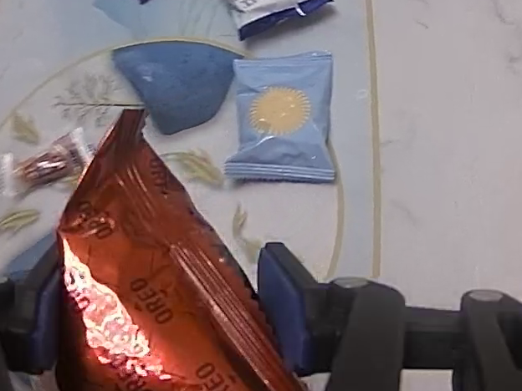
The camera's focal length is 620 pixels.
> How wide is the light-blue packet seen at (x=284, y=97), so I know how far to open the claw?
5.4 cm
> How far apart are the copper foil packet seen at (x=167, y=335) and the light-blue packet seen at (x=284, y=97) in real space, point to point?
~26.4 cm
